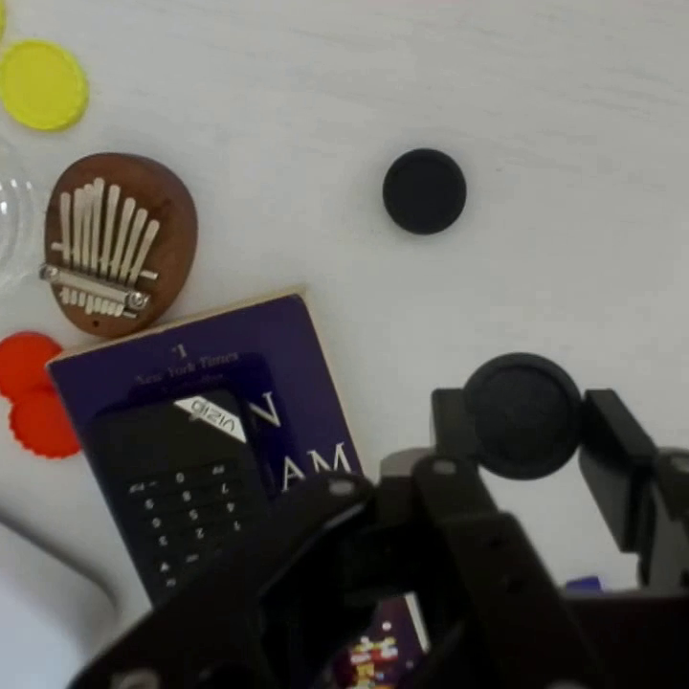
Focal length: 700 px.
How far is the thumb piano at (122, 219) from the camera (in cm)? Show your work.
Physical span ≈ 6.8 cm
Edge pixels: (115, 337), (126, 154)
Apparent span = √((126 - 115)² + (337 - 154)²) = 183 px
Depth = focal length · physical span / apparent span = 700 · 6.8 / 183 = 26.0 cm
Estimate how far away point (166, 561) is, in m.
0.253
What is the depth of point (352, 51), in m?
0.254
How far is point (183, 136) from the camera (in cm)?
26.4
